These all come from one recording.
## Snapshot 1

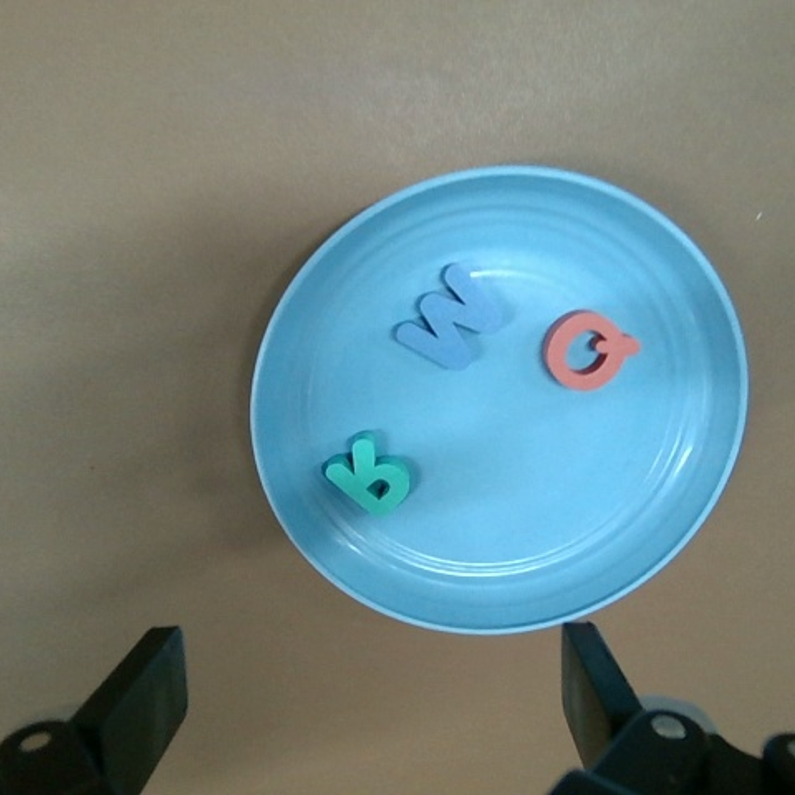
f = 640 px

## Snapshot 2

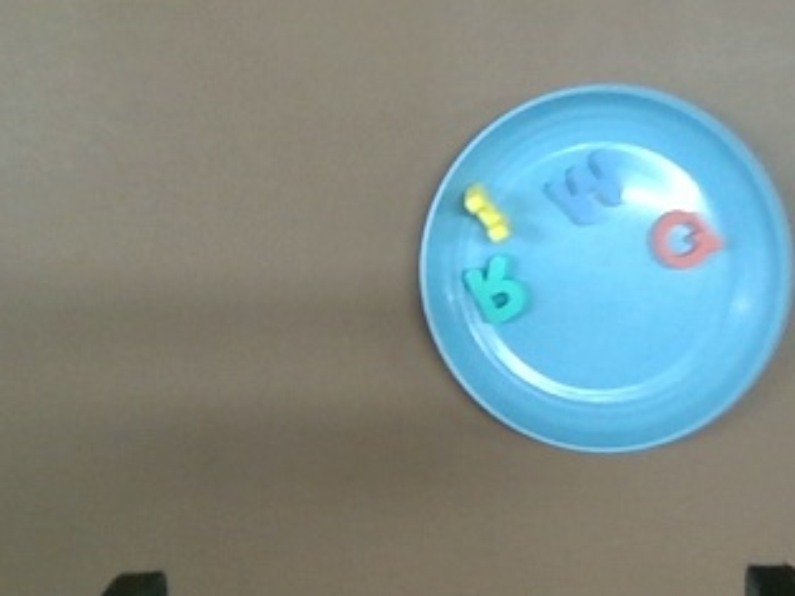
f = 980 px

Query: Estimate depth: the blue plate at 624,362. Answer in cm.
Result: 54.6 cm.
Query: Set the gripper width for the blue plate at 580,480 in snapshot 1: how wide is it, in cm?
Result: 19.5 cm.
